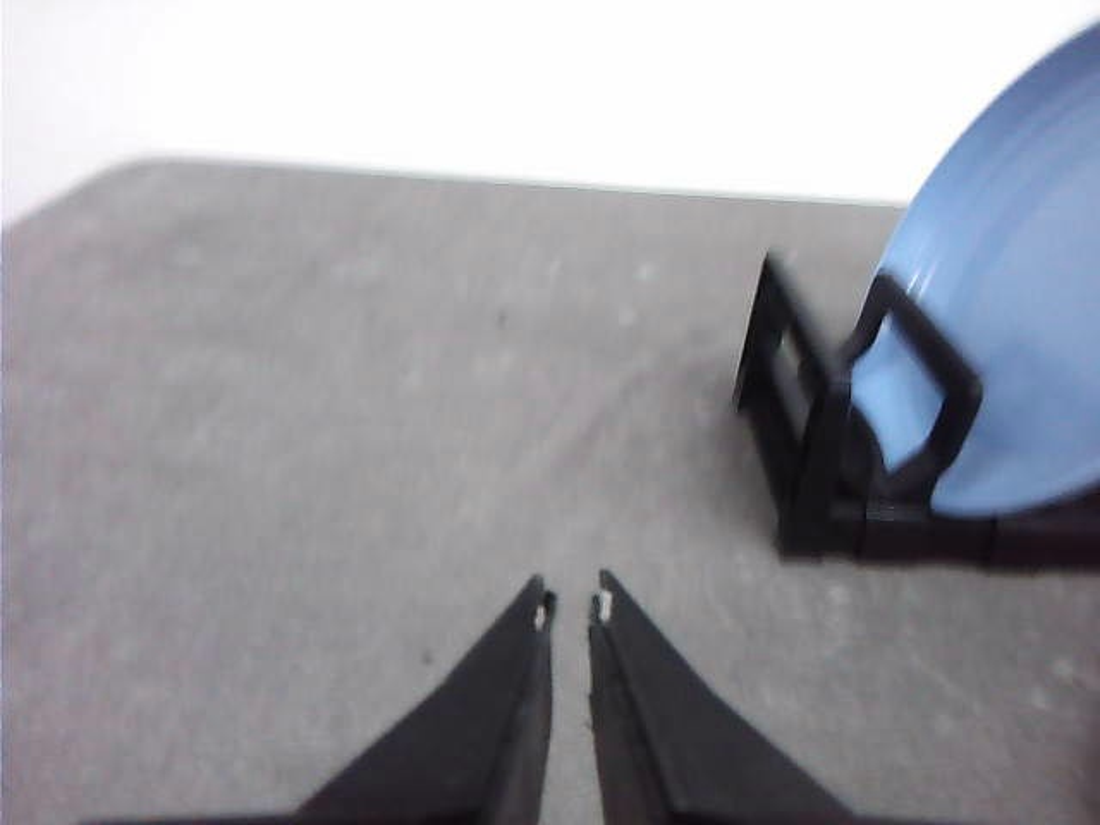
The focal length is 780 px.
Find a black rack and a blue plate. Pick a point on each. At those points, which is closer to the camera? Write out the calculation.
Black rack: pixel (843, 506), depth ≈ 30.5 cm
Blue plate: pixel (994, 244), depth ≈ 36.0 cm
Comparison: 30.5 < 36.0
Closer to the camera: black rack
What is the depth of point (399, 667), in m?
0.253
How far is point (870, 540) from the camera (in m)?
0.303
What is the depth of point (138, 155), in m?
0.711
